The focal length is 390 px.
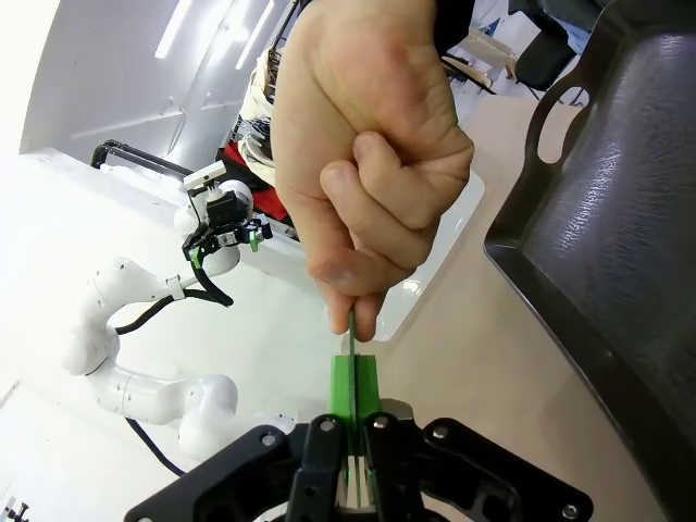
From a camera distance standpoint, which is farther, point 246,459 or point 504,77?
point 504,77

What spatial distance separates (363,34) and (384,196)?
6.1 centimetres

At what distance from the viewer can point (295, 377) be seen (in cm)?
195.7

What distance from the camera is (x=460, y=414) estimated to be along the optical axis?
35.3 centimetres

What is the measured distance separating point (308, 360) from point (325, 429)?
1.882 m

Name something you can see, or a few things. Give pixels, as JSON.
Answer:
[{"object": "PCB", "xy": [350, 327]}]

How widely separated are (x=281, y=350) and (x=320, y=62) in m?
1.865

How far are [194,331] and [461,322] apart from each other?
170.2 cm

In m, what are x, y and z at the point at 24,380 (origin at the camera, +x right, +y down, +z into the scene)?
(-2.430, 0.824, 2.137)

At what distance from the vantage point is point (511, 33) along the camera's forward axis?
8.701 feet

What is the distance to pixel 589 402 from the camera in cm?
21.8

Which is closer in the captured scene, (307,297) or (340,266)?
(340,266)

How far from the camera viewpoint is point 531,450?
0.811ft

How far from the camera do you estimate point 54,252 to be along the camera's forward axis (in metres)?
1.644

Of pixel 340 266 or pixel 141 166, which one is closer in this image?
pixel 340 266

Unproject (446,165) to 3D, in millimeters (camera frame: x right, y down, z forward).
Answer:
(38, -40, 145)

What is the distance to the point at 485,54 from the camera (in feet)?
8.071

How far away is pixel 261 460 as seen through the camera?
95 mm
